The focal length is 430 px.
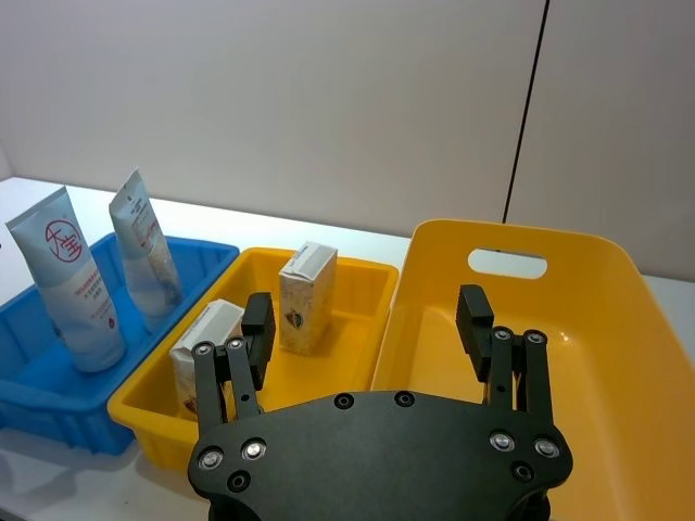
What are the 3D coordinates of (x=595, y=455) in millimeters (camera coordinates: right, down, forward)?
(202, 161, 346)

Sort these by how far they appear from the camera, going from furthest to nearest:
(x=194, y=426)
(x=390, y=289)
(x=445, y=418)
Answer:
(x=390, y=289) > (x=194, y=426) > (x=445, y=418)

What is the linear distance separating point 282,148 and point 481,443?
22.94 inches

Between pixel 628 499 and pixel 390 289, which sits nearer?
pixel 628 499

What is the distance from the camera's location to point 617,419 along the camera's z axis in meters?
0.35

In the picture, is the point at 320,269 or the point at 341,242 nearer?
the point at 320,269

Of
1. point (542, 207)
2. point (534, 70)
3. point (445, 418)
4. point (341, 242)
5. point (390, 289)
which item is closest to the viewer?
point (445, 418)

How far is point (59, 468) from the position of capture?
13.35 inches

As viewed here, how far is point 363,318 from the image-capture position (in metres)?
0.48

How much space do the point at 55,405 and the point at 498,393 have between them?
31.6 cm

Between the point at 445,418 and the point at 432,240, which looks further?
the point at 432,240

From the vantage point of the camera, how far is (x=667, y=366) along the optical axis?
1.006 ft

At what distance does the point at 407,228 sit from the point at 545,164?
206 millimetres

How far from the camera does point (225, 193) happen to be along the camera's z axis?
0.71 metres

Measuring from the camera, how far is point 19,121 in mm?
751

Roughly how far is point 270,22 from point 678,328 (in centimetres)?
61.6

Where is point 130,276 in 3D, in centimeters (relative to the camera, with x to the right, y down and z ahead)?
(-21.1, 1.6, 41.1)

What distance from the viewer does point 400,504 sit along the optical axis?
3.69 inches

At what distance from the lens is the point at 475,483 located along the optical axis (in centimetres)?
9.7

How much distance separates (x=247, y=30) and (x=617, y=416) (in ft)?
1.98

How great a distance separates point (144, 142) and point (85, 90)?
11.6 centimetres

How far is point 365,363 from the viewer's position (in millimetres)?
344

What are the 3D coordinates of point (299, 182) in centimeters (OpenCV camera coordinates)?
(-7.7, -11.7, 65.4)
